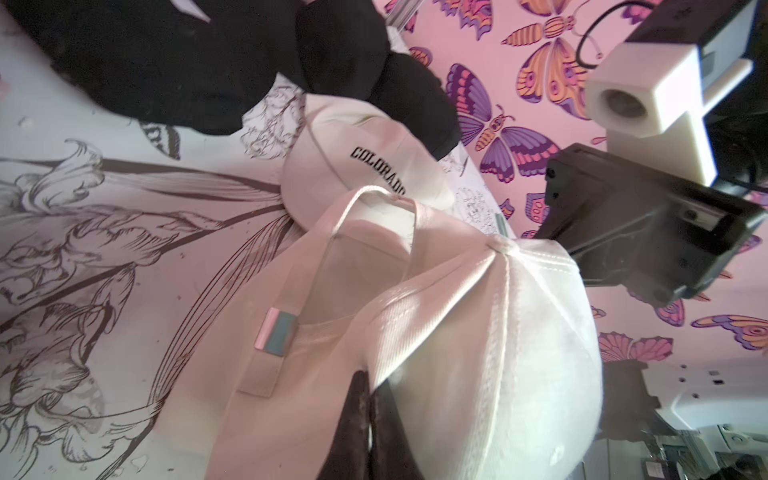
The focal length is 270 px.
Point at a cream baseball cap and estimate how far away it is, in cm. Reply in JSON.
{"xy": [353, 151], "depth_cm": 32.4}
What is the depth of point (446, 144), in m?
0.463
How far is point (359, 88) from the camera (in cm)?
35.9
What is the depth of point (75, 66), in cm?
18.0
